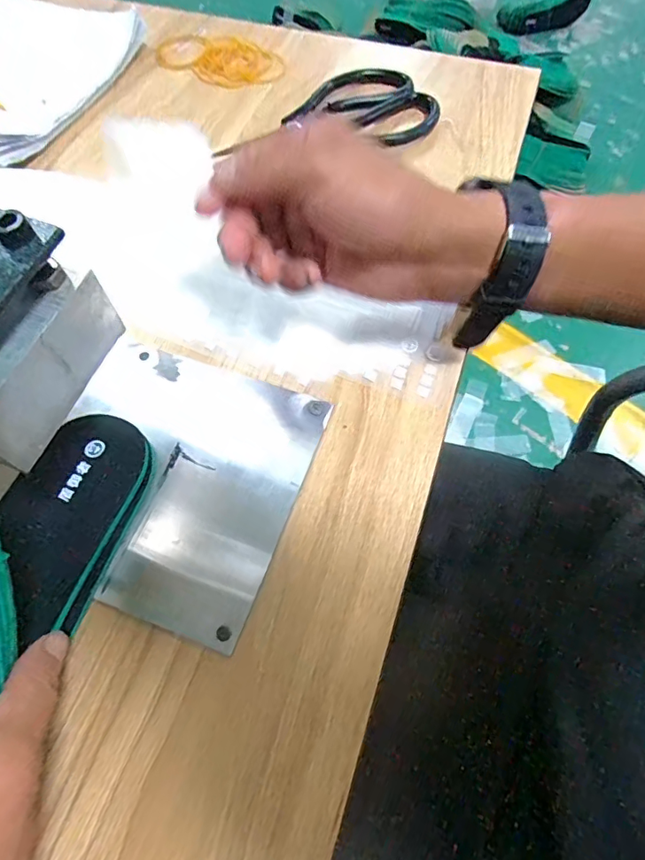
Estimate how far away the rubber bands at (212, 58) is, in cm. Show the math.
Edge pixels: (155, 58), (283, 63)
True size ≈ 11.5 cm
Apparent size = √((283 − 155)² + (63 − 58)²) = 128 px
Focal length ≈ 500 px
Distance = focal length × true size ÷ apparent size = 500 × 11.5 ÷ 128 = 44.9 cm
